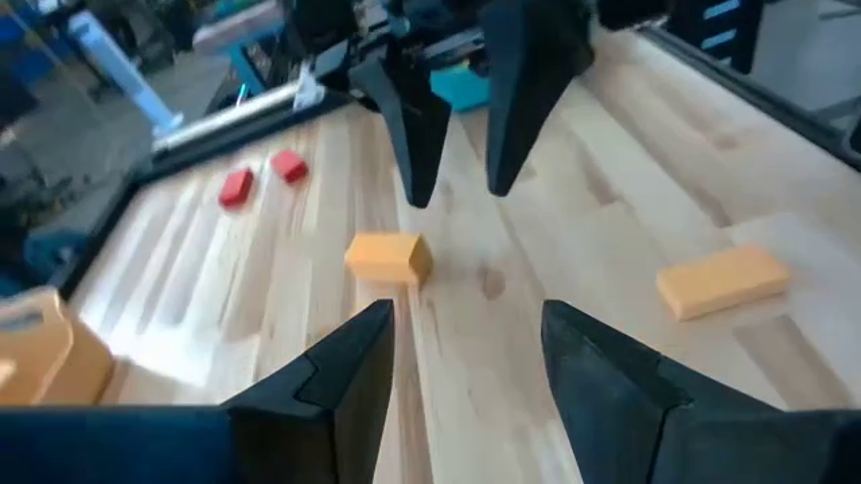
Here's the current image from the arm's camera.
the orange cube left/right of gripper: Left
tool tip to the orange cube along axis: 21.2 cm
